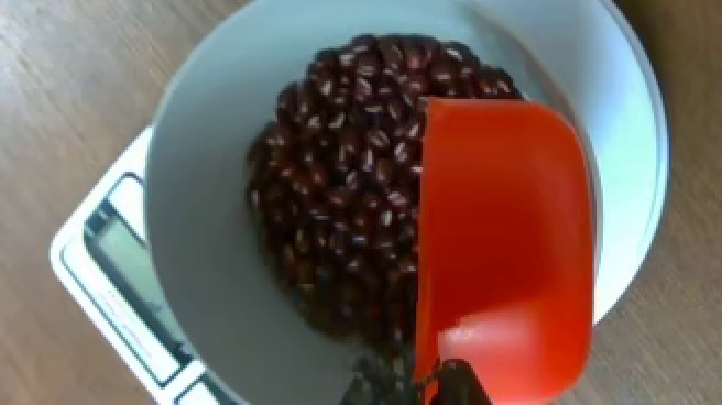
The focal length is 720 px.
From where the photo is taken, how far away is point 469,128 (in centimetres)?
11.9

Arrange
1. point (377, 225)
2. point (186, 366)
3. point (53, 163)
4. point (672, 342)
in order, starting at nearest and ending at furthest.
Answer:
point (377, 225)
point (672, 342)
point (186, 366)
point (53, 163)

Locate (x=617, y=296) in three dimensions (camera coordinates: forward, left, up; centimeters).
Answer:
(22.3, -8.1, -3.0)

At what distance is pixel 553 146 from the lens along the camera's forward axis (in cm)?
11.8

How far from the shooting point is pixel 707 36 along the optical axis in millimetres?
222

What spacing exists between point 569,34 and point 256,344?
127 millimetres

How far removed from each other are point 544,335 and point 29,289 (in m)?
0.27

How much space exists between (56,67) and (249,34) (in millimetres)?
150

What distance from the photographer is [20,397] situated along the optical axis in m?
0.34

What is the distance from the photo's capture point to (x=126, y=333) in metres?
0.29

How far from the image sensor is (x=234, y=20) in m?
0.18

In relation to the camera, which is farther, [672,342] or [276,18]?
[672,342]

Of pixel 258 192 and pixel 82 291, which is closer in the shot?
pixel 258 192

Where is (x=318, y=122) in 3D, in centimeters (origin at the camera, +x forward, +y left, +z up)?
(21.7, 1.2, 2.5)

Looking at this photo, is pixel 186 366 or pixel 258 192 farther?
pixel 186 366

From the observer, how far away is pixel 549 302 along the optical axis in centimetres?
11.6

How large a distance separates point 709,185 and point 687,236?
0.061 ft

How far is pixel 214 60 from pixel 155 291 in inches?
4.91

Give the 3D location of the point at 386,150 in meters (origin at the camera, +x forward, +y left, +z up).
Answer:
(0.211, -0.008, 0.015)

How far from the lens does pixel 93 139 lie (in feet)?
1.00

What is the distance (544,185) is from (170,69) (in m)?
0.21

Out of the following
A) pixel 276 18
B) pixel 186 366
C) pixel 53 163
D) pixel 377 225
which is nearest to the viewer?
pixel 276 18

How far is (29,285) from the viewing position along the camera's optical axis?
12.82 inches
